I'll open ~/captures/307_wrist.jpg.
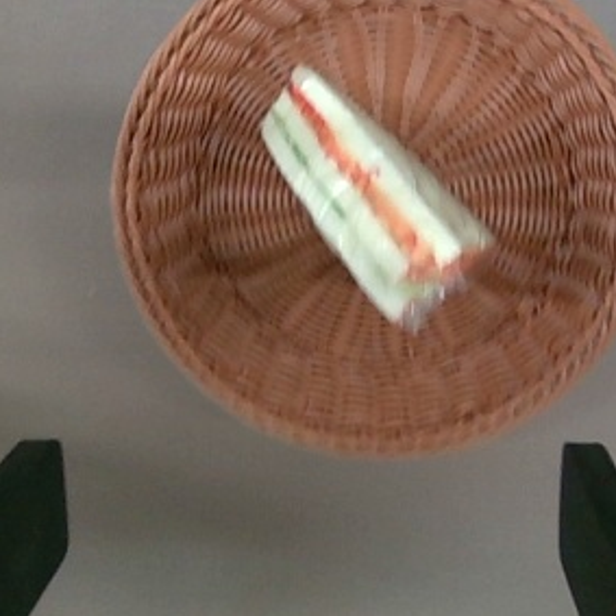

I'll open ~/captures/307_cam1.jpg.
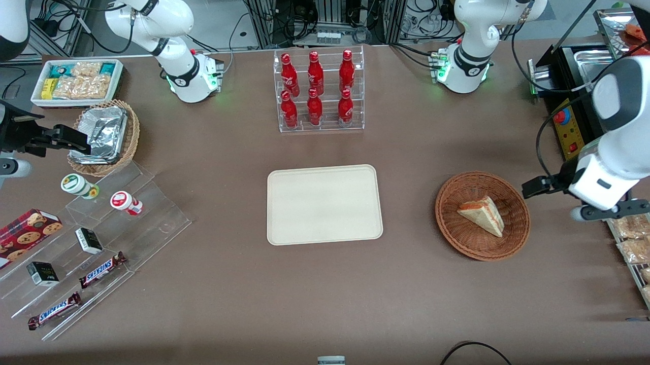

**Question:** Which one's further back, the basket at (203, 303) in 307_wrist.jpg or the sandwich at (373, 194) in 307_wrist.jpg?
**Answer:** It would be the basket.

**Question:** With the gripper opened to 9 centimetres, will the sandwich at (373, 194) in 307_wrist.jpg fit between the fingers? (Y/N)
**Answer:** Y

